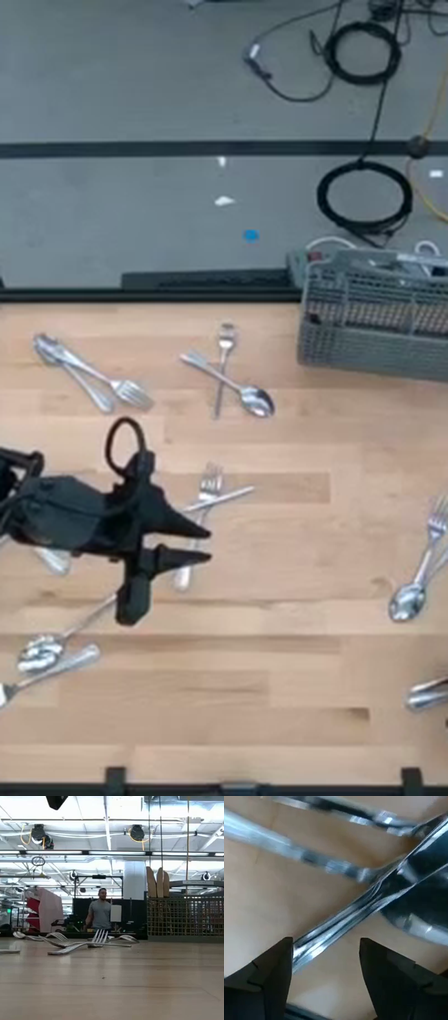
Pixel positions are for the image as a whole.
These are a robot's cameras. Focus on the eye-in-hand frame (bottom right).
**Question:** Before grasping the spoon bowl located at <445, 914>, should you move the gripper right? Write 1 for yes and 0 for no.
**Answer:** 1

